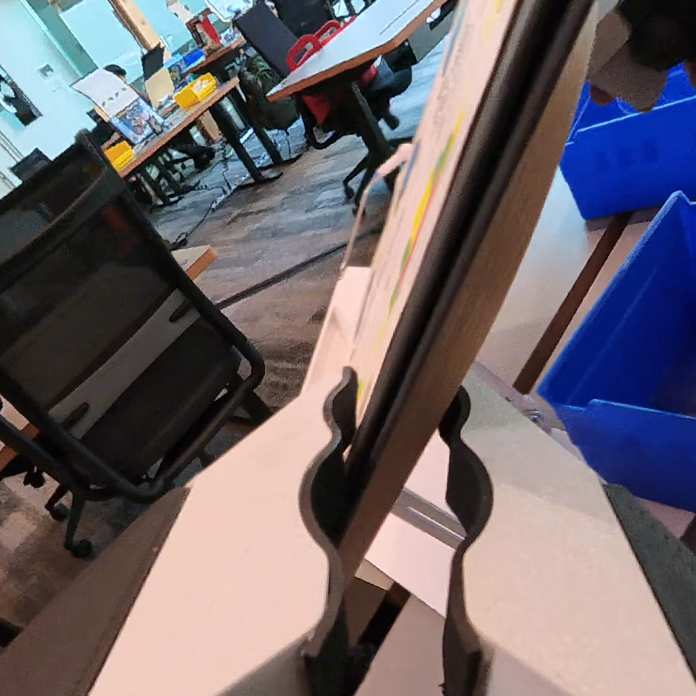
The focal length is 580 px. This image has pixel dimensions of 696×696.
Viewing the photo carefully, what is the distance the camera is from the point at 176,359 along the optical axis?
1434mm

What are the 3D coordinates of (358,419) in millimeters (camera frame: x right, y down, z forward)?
(3, 17, 124)

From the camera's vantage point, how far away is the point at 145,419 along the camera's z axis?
54.29 inches

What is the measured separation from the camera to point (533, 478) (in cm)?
9.1

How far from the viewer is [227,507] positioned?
8.9 centimetres

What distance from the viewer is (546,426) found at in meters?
0.38

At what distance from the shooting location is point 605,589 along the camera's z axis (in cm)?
6.9

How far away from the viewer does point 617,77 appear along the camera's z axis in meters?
0.31

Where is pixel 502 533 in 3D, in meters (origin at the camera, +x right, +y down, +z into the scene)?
(0.023, 0.028, 0.080)

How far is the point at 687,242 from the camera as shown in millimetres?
431

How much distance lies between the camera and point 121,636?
0.07 metres

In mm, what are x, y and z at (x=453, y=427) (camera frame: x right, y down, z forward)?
(24, 19, 123)
